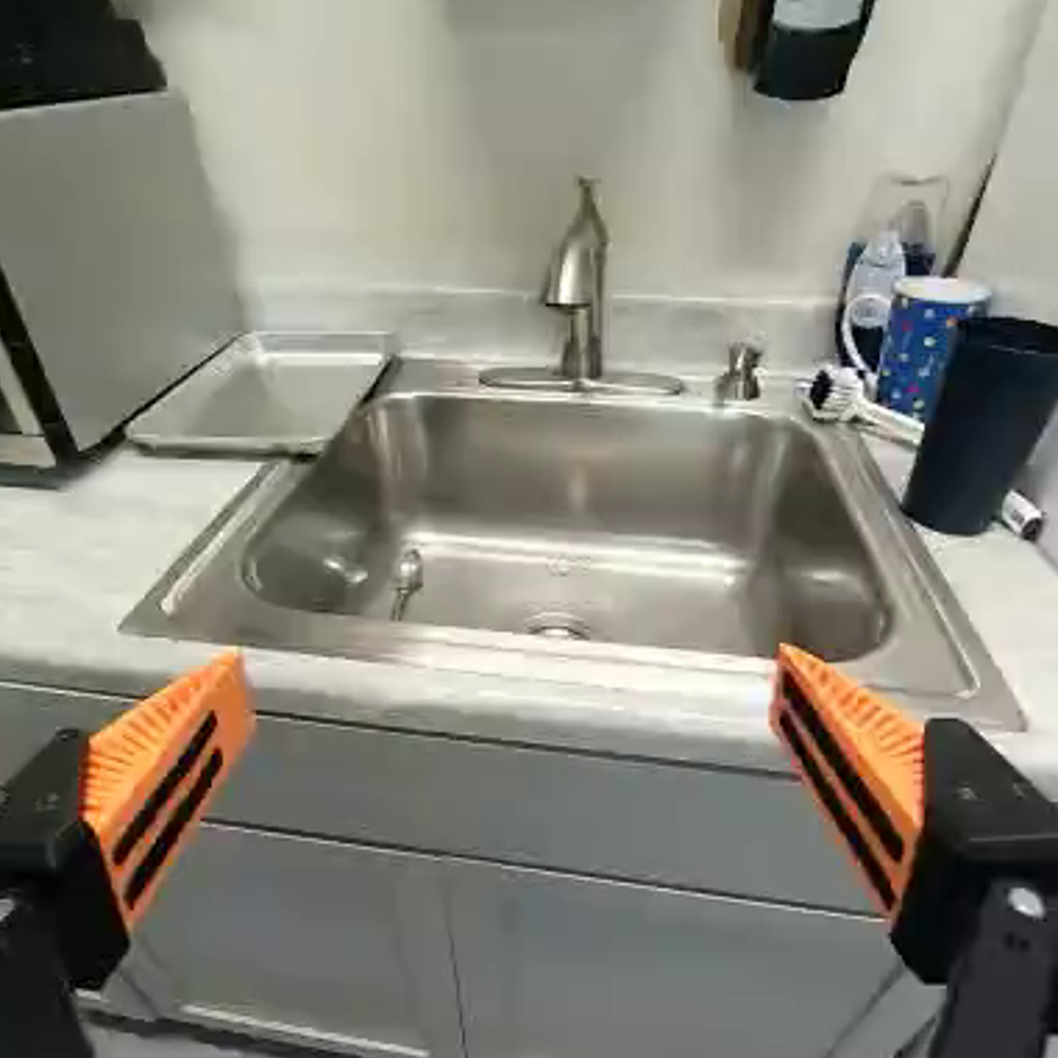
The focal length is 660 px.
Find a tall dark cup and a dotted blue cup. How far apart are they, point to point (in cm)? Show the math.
Tall dark cup: at (1014, 363), depth ≈ 48.0 cm
Dotted blue cup: at (928, 313), depth ≈ 67.0 cm
Difference across the image ≈ 11.0 cm
Depth difference = 67.0 - 48.0 = 19.0 cm
Distance = sqrt(difference across the image^2 + depth difference^2) = sqrt(11.0^2 + 19.0^2) = 22.0 cm
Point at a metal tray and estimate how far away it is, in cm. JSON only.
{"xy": [277, 391], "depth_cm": 82.8}
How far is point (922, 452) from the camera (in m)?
0.576
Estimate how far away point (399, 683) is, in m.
0.454
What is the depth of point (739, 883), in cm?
51.7
